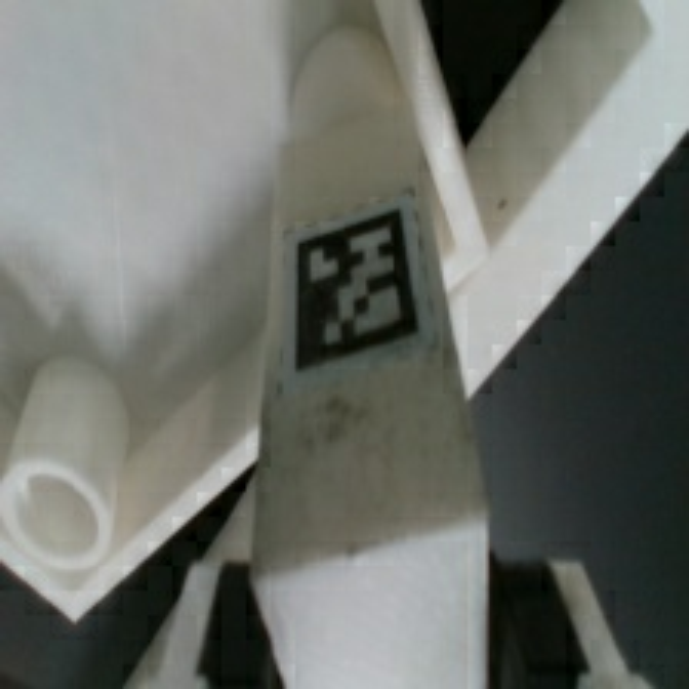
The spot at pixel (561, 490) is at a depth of 209 millimeters.
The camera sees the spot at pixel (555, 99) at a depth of 121 millimeters.
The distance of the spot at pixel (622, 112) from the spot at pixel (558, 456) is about 107 millimeters.
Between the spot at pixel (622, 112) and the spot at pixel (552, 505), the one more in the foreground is the spot at pixel (622, 112).
